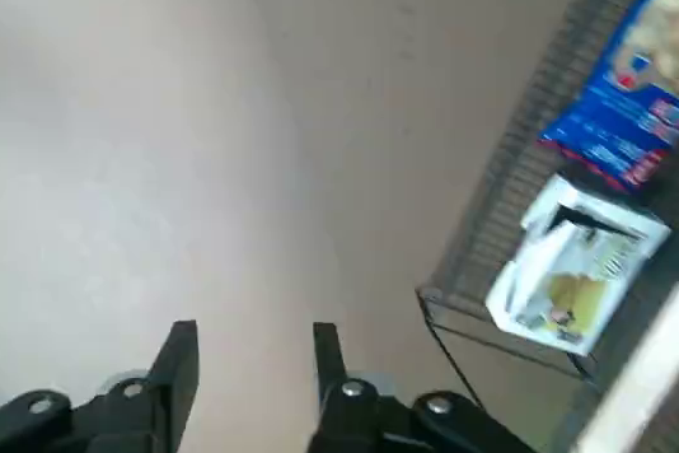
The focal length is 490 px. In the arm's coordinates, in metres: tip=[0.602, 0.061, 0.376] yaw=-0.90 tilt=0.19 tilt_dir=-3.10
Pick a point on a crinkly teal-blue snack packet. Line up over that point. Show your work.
Crinkly teal-blue snack packet: at (626, 121)
Where the gripper would land: (317, 130)
Gap right in the picture ≈ 0.269 m
Gap up in the picture ≈ 0.022 m
Picture right, in the arm's axes = (cos(yaw), sin(yaw)) = (cos(-0.90), sin(-0.90)) = (0.622, -0.783)
Picture up, in the arm's axes = (-sin(yaw), cos(yaw)) = (0.783, 0.622)
Move = gap right × picture right + gap up × picture up = 0.269 × (0.622, -0.783) + 0.022 × (0.783, 0.622) = (0.185, -0.197) m
Target = tip + move = (0.602, 0.061) + (0.185, -0.197) = (0.787, -0.136) m
Distance to move = √(0.185² + (-0.197)²) = 0.270 m
Lined up before moving (within 0.02 m)? 0.270 ≥ 0.02, so no
